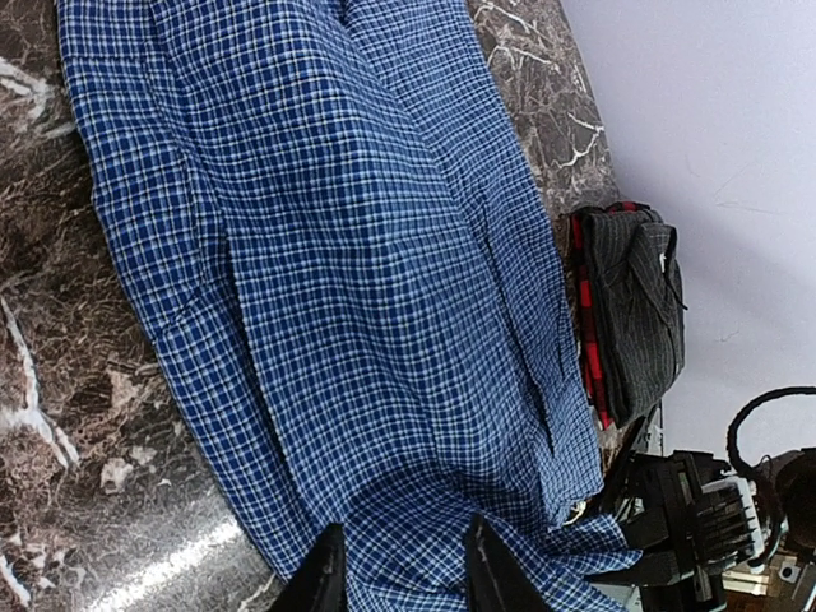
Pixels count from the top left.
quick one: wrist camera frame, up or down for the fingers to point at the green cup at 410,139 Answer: This photo doesn't show any green cup.
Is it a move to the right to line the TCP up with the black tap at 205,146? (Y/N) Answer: I'd need a view that shows the black tap, and this one doesn't.
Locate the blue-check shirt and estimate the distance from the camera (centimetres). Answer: 346,281, 19.2cm
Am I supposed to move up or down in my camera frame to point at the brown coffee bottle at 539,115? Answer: This photo doesn't show any brown coffee bottle.
